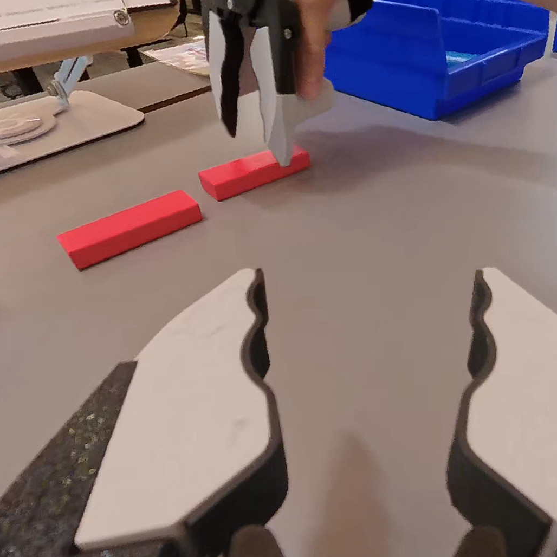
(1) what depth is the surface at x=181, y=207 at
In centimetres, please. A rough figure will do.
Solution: About 35 centimetres from the camera.
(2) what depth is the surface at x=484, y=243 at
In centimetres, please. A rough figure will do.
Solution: About 28 centimetres from the camera.
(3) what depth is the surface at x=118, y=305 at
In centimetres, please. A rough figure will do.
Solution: About 29 centimetres from the camera.
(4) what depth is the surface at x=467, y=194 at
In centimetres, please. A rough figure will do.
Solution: About 33 centimetres from the camera.
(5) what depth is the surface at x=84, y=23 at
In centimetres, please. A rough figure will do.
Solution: About 42 centimetres from the camera.
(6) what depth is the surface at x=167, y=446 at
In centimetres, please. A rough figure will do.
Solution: About 8 centimetres from the camera.
